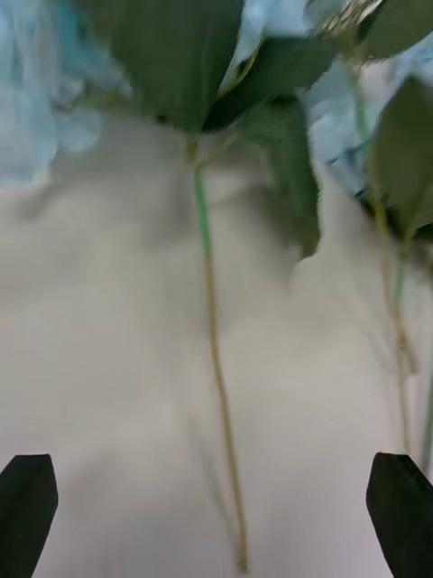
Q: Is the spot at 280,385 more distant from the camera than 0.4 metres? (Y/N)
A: N.
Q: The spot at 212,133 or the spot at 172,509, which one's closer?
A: The spot at 172,509.
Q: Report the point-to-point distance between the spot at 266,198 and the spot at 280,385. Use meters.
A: About 0.119 metres.
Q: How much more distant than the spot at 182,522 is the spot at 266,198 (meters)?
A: About 0.070 metres.
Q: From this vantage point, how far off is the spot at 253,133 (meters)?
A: About 0.174 metres.
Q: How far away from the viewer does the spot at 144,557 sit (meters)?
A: About 0.153 metres.
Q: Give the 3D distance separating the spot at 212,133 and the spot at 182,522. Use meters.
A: About 0.214 metres.
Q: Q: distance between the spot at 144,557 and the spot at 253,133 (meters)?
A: About 0.201 metres.
